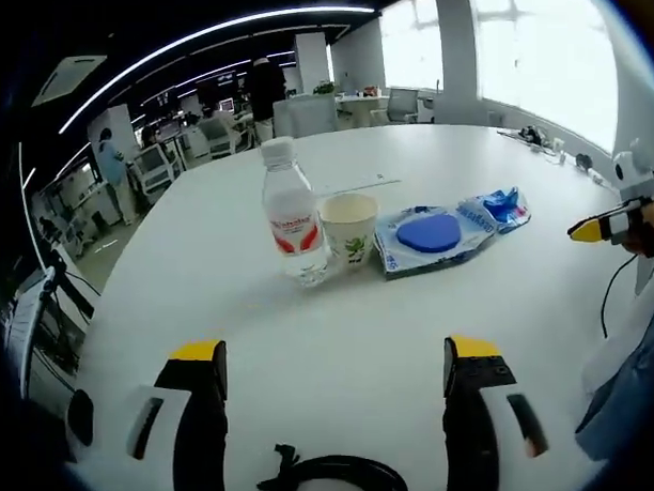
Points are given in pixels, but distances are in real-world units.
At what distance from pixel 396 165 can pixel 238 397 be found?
59.1cm

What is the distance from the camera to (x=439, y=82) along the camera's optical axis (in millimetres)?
2254

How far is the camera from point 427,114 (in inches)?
96.01

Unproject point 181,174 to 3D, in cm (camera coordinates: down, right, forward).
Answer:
(-32.1, -67.7, 84.7)

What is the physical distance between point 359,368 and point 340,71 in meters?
6.421

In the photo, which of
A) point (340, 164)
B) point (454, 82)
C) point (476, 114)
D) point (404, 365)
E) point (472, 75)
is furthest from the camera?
point (454, 82)

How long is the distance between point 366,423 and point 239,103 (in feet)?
11.975

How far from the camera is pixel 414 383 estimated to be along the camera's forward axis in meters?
0.170

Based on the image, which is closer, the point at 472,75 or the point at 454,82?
the point at 472,75

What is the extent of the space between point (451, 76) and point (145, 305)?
3401 millimetres

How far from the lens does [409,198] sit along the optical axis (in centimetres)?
41.4

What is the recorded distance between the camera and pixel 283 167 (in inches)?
7.61

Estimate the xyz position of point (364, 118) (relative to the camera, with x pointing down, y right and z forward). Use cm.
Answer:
(-198.7, 57.8, 309.3)

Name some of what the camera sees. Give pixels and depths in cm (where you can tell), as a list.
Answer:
- paper cup [347, 229]: 24.4 cm
- thin strip [355, 186]: 47.4 cm
- white round table [200, 277]: 31.8 cm
- blue disc [430, 236]: 30.4 cm
- clear water bottle [291, 219]
- blue tissue packet [504, 208]: 33.0 cm

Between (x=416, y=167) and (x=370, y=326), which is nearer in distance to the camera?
(x=370, y=326)

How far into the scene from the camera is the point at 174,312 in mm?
267

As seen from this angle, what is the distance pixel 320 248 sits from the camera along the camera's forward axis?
9.81 inches

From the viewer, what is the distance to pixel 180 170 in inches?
100.42
